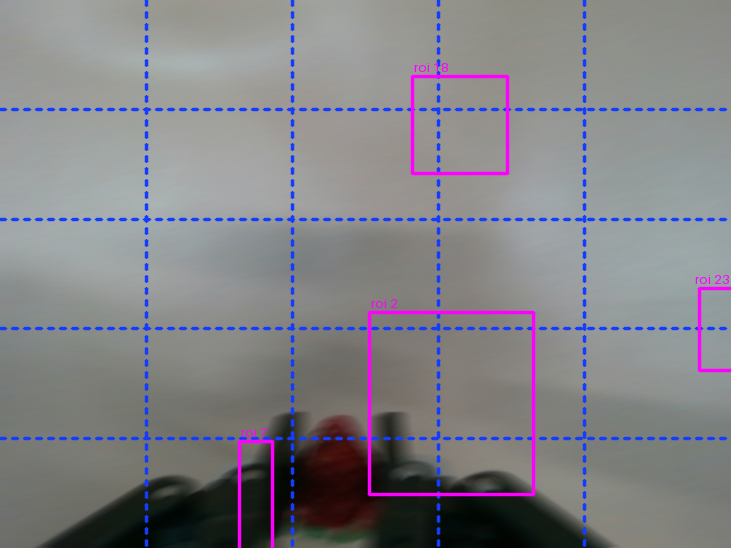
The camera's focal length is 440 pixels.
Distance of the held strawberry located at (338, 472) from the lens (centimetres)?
Approx. 14.0 centimeters.
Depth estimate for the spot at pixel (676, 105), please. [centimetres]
Approx. 21.6 centimeters.
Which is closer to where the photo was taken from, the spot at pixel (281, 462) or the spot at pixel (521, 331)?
The spot at pixel (281, 462).
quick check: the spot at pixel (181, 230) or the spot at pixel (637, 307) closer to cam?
The spot at pixel (637, 307).
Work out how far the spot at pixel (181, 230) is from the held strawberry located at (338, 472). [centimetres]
Approx. 21.2 centimeters.
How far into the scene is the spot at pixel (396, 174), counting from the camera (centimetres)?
Approx. 25.4 centimeters.
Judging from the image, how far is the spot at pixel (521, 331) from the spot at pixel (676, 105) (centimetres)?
Approx. 13.6 centimeters.
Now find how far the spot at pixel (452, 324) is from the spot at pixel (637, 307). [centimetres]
Approx. 9.5 centimeters.
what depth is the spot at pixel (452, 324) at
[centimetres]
Approx. 25.0 centimeters.
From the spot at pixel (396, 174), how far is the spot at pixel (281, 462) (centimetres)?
Approx. 17.5 centimeters.
